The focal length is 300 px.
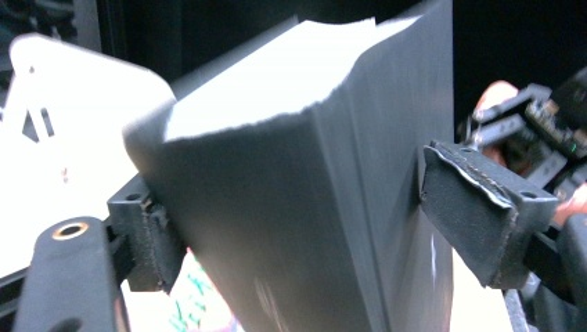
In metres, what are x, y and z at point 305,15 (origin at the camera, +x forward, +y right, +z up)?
(0.929, 0.037, 0.467)

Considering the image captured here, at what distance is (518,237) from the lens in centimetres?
6.9

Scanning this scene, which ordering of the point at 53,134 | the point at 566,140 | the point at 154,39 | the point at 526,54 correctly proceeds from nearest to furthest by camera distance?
the point at 566,140 < the point at 53,134 < the point at 526,54 < the point at 154,39

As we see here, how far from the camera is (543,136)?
0.216 metres

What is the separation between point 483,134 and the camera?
220mm

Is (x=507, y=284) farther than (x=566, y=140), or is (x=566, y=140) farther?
(x=566, y=140)

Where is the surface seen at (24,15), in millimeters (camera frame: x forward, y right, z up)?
(1172, -1054, 590)

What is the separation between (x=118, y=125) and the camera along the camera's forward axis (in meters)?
0.261

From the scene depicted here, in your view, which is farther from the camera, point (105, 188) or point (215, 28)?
point (215, 28)

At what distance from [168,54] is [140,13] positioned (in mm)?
180

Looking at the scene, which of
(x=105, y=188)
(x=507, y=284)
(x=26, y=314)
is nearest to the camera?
(x=26, y=314)

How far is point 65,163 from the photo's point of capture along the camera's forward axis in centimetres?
29.8

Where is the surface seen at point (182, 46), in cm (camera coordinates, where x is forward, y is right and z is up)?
(118.7, -44.1, 47.7)

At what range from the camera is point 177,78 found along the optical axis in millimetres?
1275

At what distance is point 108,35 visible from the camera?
3.823ft

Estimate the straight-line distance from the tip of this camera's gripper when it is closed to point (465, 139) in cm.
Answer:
16.5

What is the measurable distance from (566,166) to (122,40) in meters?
1.441

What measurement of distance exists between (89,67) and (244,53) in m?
0.907

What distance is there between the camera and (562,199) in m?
0.193

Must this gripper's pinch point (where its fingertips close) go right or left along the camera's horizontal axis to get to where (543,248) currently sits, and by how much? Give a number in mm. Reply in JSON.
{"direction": "right", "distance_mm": 46}

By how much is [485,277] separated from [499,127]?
0.612 ft

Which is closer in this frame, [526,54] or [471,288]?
[471,288]

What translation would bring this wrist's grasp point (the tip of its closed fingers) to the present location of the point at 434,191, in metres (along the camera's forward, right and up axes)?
(-0.014, 0.036, -0.006)

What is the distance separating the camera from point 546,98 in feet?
0.726

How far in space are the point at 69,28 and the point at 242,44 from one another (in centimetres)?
102.9

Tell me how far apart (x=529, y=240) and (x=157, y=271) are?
0.305 ft

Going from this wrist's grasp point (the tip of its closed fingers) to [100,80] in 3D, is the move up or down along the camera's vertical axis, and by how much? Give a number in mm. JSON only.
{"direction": "up", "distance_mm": 71}
